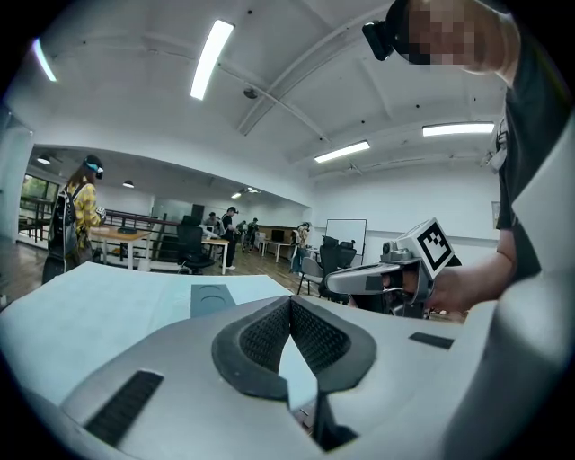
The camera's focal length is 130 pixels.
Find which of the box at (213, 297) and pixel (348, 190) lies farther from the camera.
Pixel (348, 190).
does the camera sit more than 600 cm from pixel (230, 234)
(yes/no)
No.
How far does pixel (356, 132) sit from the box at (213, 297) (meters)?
Roughly 3.335 m.
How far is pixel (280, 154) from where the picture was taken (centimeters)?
Roughly 361.2 cm.
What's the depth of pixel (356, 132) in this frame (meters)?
Roughly 2.263 m.
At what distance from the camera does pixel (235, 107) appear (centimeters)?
Roughly 215.6 cm.
